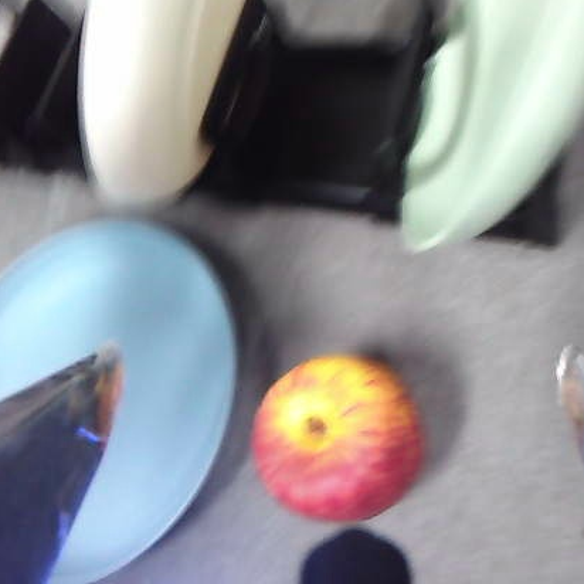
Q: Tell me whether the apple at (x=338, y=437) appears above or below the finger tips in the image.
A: Below.
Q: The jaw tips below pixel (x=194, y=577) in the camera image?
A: No.
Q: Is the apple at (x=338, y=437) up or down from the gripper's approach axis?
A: Down.
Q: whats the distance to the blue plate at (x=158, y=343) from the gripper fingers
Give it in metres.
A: Approximately 0.267 m.
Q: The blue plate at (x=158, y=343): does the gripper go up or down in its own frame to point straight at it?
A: Down.
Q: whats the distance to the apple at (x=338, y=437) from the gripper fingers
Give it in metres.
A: Approximately 0.139 m.
